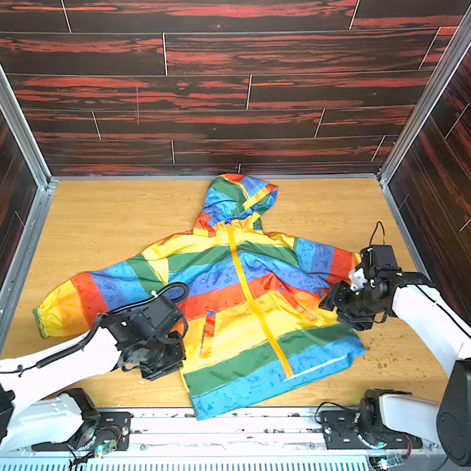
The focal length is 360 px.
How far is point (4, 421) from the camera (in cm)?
41.6
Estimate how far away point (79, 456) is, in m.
0.724
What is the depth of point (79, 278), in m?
0.978
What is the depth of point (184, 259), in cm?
100.8
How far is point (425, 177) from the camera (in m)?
1.038
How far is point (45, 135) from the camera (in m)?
1.115
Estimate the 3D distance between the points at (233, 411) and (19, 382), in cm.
50.3
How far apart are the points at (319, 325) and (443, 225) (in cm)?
44.8
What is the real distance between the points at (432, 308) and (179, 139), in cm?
80.6
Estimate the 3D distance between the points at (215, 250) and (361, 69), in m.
0.626
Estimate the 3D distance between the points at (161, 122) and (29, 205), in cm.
53.7
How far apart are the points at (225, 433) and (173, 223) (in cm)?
57.7
